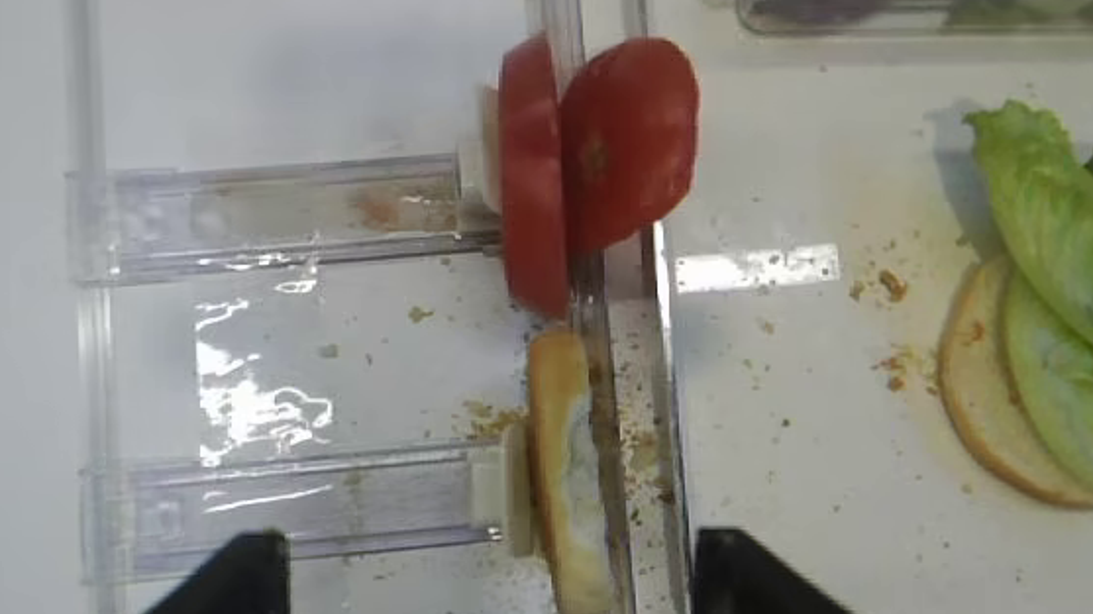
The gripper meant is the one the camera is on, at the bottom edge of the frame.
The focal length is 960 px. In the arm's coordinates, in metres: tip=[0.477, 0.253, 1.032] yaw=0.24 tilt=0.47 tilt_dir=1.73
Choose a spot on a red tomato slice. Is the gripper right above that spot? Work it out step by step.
Red tomato slice: pixel (628, 106)
Spot straight below the gripper: (459, 513)
Offset right in the image ≈ 0.049 m
Offset up in the image ≈ 0.120 m
Image right, in the arm's axes = (cos(yaw), sin(yaw)) = (cos(0.24), sin(0.24)) = (0.971, 0.238)
Image up, in the arm's axes = (-sin(yaw), cos(yaw)) = (-0.238, 0.971)
Move = offset right × image right + offset up × image up = 0.049 × (0.971, 0.238) + 0.120 × (-0.238, 0.971) = (0.019, 0.128) m
Target = tip + move = (0.477, 0.253) + (0.019, 0.128) = (0.496, 0.381) m
Length of the move = √(0.019² + 0.128²) = 0.129 m
Lined up (within 0.02 m)? 0.129 ≥ 0.02, so no
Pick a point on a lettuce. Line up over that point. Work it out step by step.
Lettuce: pixel (1052, 206)
Spot straight below the gripper: (459, 513)
Offset right in the image ≈ 0.184 m
Offset up in the image ≈ 0.096 m
Image right, in the arm's axes = (cos(yaw), sin(yaw)) = (cos(0.24), sin(0.24)) = (0.971, 0.238)
Image up, in the arm's axes = (-sin(yaw), cos(yaw)) = (-0.238, 0.971)
Move = offset right × image right + offset up × image up = 0.184 × (0.971, 0.238) + 0.096 × (-0.238, 0.971) = (0.156, 0.137) m
Target = tip + move = (0.477, 0.253) + (0.156, 0.137) = (0.633, 0.390) m
Length of the move = √(0.156² + 0.137²) = 0.208 m
Lined up already (within 0.02 m)? 0.208 ≥ 0.02, so no
